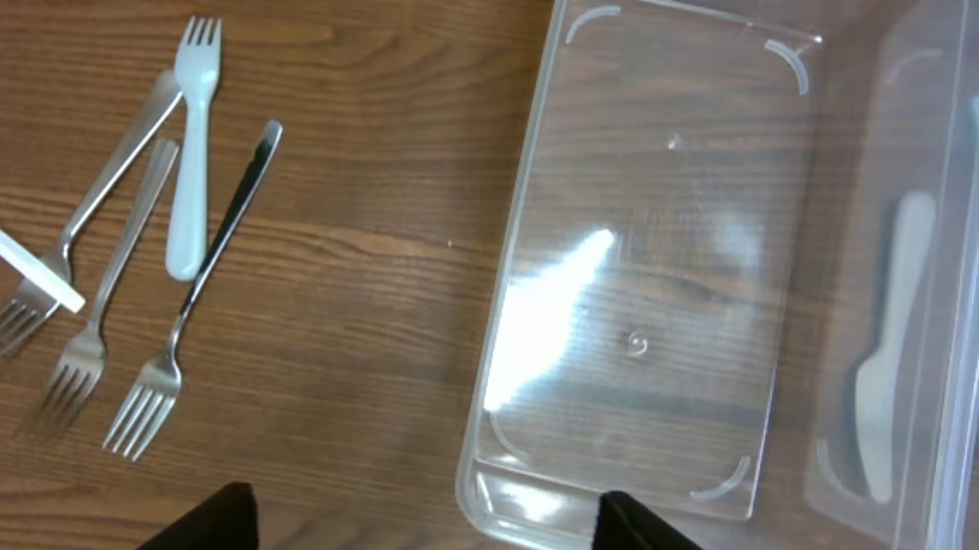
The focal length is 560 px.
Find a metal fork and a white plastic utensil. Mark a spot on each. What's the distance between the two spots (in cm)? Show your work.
Metal fork: at (154, 395), depth ~ 30.7 cm
White plastic utensil: at (878, 373), depth ~ 31.3 cm
Offset in the image plane ~ 40.5 cm
Depth offset = 31.3 - 30.7 = 0.6 cm
Total distance = sqrt(offset in the image plane**2 + depth offset**2) = sqrt(40.5**2 + 0.6**2) = 40.5 cm
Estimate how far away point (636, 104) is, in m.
0.329
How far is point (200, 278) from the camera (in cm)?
31.3
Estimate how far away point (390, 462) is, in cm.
30.4
